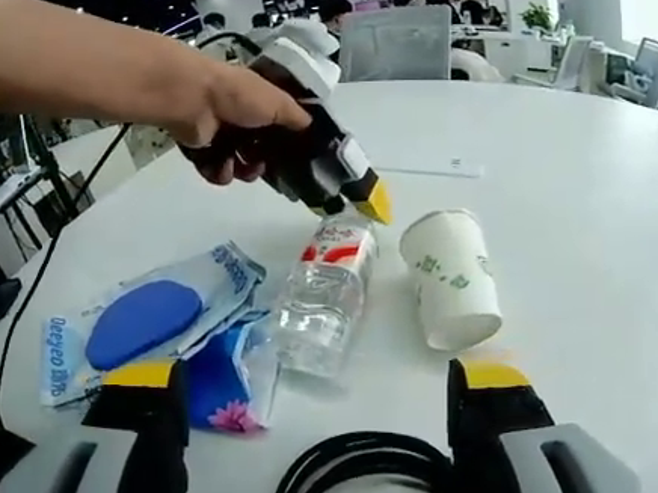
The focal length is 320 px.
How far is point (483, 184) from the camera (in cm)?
36.5
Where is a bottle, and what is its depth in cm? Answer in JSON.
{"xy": [319, 309], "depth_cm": 21.1}
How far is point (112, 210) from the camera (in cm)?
56.1
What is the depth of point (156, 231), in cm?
44.4
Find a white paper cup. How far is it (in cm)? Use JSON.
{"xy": [442, 246], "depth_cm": 20.6}
